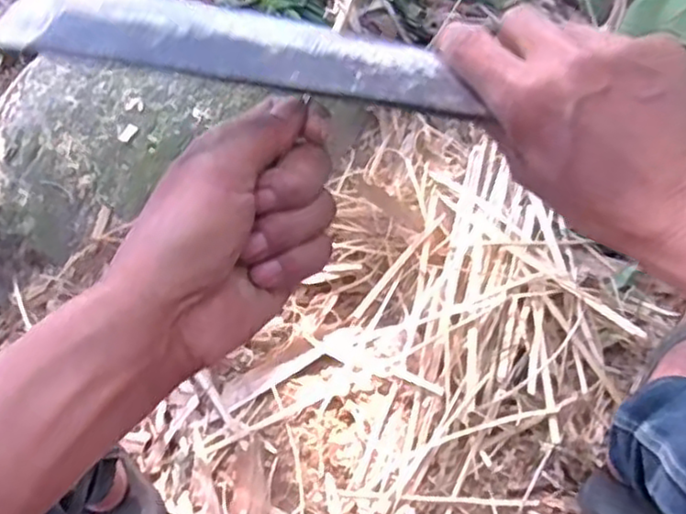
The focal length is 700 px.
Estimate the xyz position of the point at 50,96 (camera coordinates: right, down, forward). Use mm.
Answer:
(-356, -195, 858)

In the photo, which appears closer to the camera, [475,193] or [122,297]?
[122,297]

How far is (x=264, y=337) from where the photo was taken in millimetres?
788

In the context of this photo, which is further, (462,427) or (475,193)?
(475,193)

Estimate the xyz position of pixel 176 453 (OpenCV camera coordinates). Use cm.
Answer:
(-17.3, 20.5, 72.4)

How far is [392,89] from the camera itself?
0.289 m

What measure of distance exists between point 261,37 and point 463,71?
0.086 metres

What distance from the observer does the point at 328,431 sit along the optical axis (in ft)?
2.340

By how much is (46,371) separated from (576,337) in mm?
598

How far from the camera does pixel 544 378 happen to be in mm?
703

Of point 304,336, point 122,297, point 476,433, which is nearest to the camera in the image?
point 122,297

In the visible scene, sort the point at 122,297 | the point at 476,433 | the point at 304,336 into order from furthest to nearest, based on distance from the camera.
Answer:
the point at 304,336, the point at 476,433, the point at 122,297

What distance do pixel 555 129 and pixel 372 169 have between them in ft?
1.913

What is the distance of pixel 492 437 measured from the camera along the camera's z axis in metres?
0.679

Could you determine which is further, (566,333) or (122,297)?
(566,333)

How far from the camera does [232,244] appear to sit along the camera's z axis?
262 mm

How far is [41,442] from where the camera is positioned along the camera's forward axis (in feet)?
0.822

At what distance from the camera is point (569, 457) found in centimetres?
65.7

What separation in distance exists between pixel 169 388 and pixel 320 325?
0.521 m

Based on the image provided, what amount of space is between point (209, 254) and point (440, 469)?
0.483 m

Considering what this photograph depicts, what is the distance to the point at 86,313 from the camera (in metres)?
0.251

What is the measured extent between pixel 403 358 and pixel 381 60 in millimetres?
481

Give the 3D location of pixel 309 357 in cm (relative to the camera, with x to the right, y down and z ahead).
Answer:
(-3.6, 11.0, 76.1)
